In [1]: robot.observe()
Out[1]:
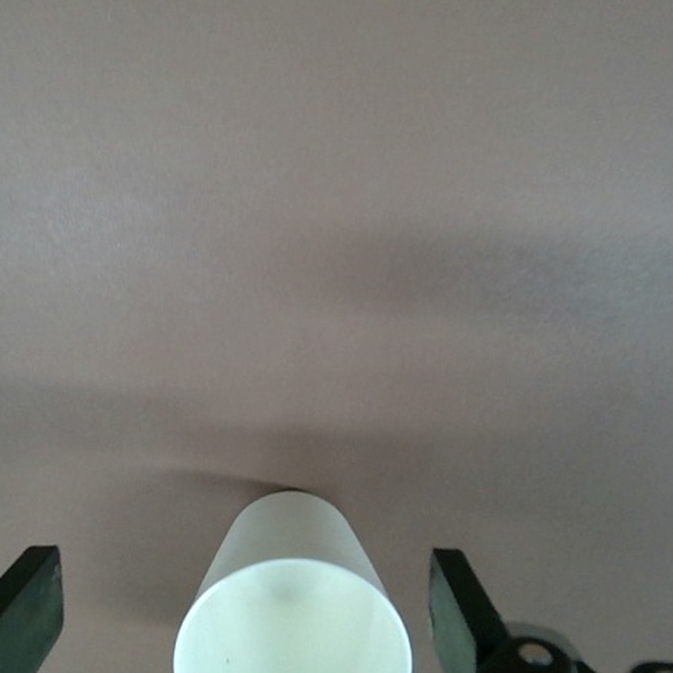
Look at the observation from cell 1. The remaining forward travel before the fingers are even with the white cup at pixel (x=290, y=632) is 9.9 centimetres.
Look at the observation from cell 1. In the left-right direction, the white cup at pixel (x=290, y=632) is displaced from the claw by 1.3 centimetres to the right.
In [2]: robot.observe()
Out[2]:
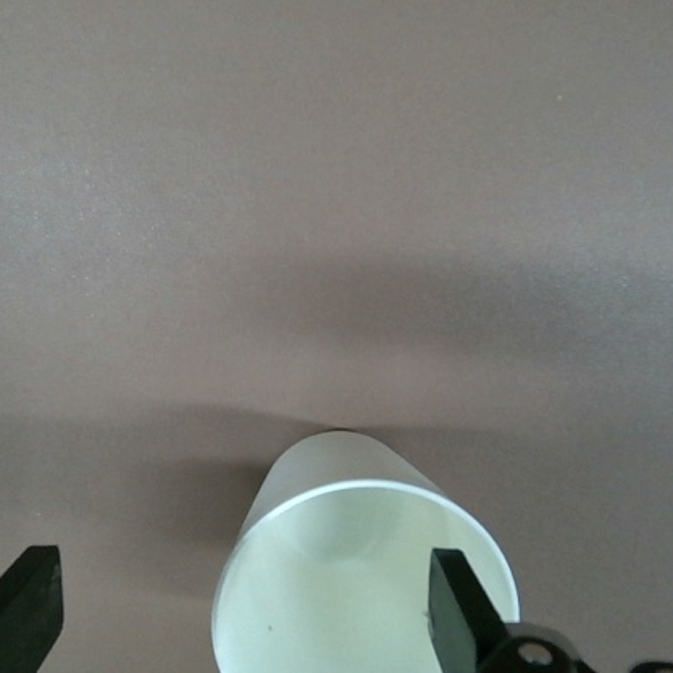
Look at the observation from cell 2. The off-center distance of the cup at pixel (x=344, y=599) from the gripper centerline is 3.2 centimetres to the right.
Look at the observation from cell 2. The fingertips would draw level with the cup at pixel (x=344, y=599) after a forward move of 5.6 centimetres.
